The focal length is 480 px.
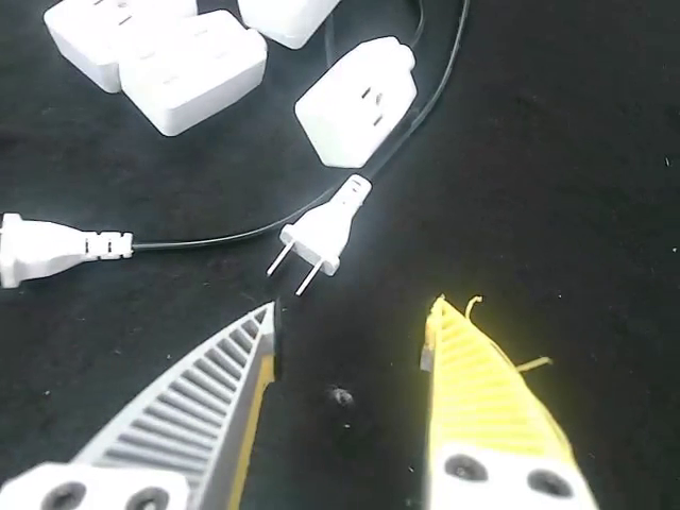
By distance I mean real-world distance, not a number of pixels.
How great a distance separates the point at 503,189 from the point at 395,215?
2.03 inches

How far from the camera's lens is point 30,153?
0.179m

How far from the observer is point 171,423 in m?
0.086

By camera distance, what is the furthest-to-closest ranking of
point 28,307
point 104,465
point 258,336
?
point 28,307, point 258,336, point 104,465

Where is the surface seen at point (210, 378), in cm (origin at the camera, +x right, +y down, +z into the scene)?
(-2.3, 2.6, 9.7)

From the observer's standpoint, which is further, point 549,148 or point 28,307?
point 549,148

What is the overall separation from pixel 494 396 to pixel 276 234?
11.0cm

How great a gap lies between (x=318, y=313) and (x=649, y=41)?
237 mm

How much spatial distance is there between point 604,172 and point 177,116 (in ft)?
0.615

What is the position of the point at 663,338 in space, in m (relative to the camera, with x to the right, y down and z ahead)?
(0.139, 0.037, 0.200)

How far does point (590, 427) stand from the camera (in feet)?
0.597

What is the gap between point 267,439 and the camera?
0.528ft

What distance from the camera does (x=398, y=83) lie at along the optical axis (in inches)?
7.50

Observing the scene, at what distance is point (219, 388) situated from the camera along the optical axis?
95mm

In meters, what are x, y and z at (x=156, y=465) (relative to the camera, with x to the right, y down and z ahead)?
(-0.027, 0.035, 0.077)

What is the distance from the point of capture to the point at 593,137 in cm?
22.8

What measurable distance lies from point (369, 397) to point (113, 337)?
90mm

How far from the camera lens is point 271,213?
18.7 cm

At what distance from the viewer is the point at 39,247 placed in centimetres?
15.8

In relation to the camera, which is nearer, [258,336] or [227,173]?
[258,336]

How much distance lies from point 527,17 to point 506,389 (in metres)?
0.222

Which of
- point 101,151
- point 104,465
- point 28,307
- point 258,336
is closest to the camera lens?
point 104,465

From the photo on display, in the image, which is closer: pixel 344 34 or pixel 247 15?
pixel 247 15
